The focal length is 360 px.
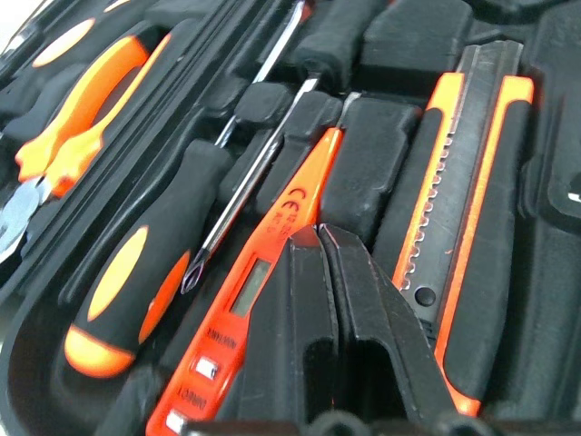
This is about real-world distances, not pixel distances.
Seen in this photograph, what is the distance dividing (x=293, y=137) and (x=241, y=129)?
0.025 meters

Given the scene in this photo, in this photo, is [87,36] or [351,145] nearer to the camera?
[351,145]

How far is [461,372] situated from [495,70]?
3.83 inches

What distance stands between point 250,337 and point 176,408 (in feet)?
0.154

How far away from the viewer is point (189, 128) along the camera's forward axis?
0.139 metres

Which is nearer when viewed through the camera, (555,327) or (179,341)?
(555,327)

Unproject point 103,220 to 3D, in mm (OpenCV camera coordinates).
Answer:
(-67, 0, 127)

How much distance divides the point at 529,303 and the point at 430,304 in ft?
0.071

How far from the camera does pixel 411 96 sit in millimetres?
134

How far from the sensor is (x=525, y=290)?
8.4 centimetres

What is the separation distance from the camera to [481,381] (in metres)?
0.079

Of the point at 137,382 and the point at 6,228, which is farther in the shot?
the point at 6,228

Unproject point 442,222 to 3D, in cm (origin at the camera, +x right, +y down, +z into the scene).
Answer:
(4.2, 0.1, 9.8)

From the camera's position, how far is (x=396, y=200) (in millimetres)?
106

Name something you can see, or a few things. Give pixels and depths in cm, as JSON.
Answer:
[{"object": "orange tester screwdriver", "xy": [231, 313], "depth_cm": 9.9}, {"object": "utility knife", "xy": [472, 227], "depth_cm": 9.5}]

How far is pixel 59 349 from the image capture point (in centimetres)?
11.5

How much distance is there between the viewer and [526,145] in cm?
10.3

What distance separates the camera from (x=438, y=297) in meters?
0.089
